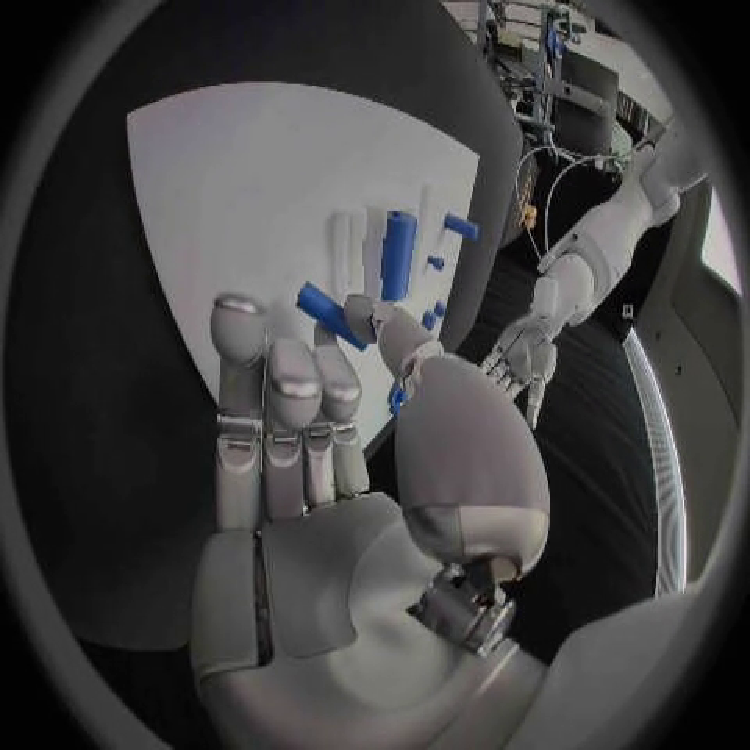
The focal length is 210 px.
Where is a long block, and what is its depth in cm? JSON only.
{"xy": [399, 255], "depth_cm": 16.2}
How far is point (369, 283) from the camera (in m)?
0.189
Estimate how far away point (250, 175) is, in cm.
8.2
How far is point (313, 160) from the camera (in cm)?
10.1
